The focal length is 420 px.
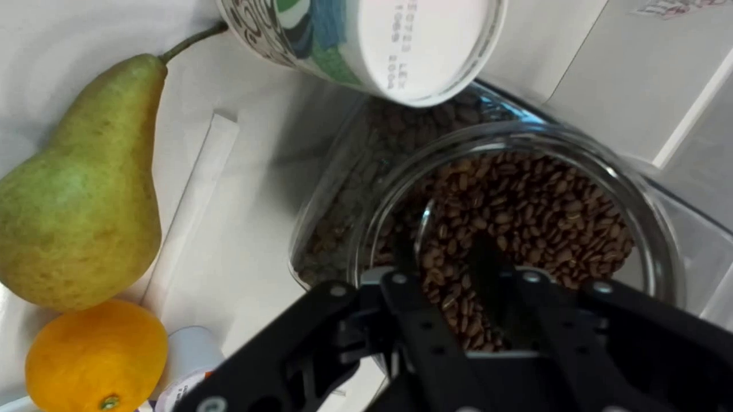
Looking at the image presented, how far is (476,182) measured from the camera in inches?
8.74

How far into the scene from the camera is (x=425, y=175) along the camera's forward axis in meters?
0.169

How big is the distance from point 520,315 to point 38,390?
0.224 meters

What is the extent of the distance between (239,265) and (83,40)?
0.155 m

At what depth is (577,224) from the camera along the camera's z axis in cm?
25.1

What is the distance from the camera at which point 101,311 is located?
21.7 cm

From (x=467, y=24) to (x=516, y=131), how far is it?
1.69 inches

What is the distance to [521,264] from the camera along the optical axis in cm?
25.5

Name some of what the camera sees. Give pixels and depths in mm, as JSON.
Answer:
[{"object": "container", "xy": [665, 252], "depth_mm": 157}]

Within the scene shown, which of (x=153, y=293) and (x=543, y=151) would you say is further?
(x=153, y=293)

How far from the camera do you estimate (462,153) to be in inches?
6.46

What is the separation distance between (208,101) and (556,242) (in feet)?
0.700

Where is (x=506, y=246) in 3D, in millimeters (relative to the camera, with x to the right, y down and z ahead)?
(80, 22, 247)

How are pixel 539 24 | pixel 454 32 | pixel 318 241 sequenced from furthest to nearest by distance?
pixel 539 24, pixel 318 241, pixel 454 32

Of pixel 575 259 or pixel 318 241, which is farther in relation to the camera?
pixel 575 259

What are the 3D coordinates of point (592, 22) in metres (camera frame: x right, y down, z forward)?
(0.181, -0.152, 0.343)

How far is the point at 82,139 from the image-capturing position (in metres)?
0.169

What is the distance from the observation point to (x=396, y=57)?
137 mm
